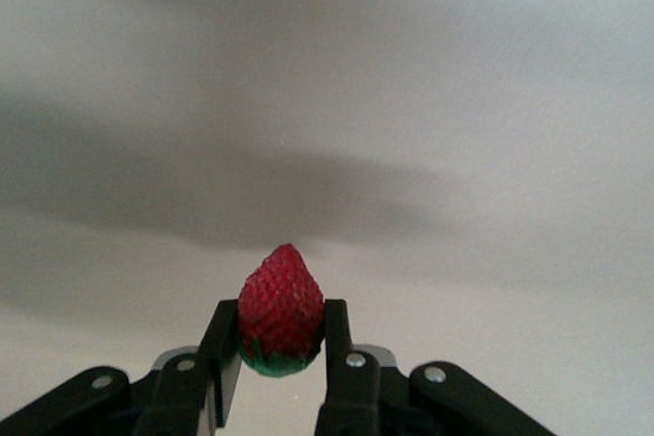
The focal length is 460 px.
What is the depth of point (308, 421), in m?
0.27
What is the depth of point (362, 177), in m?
0.19
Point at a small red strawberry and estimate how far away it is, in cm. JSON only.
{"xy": [281, 307], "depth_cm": 13.5}
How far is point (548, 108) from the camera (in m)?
0.17
